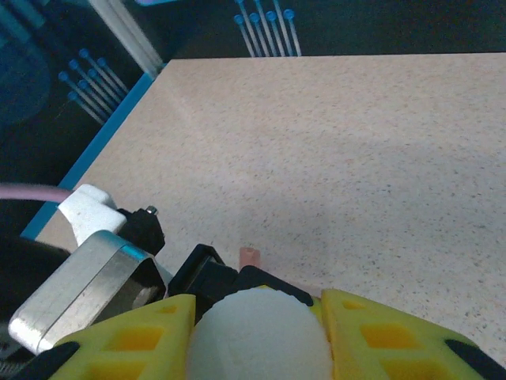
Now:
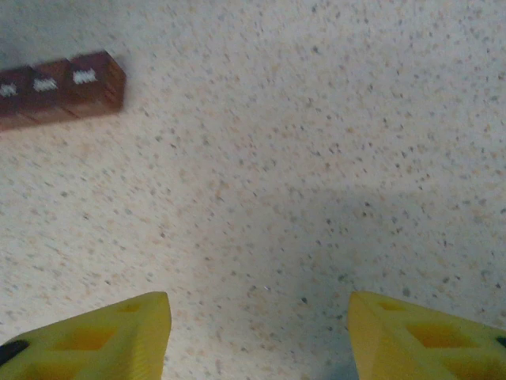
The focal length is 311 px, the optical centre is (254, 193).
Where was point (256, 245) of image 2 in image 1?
out of view
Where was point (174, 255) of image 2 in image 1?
out of view
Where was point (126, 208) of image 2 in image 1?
out of view
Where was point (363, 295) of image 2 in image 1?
on the gripper
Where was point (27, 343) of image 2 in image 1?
on the gripper
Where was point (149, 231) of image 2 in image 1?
out of view
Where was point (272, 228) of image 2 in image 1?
out of view
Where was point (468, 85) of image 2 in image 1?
out of view
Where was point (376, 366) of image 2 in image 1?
on the gripper
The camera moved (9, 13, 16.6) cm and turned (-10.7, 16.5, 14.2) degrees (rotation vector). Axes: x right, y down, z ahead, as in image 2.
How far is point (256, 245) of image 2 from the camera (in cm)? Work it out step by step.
Match in image 1: out of view, so can't triangulate
Depth by eye ~ 16.2 cm
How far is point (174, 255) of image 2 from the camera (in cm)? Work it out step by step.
Match in image 1: out of view, so can't triangulate
Depth by eye ~ 16.9 cm
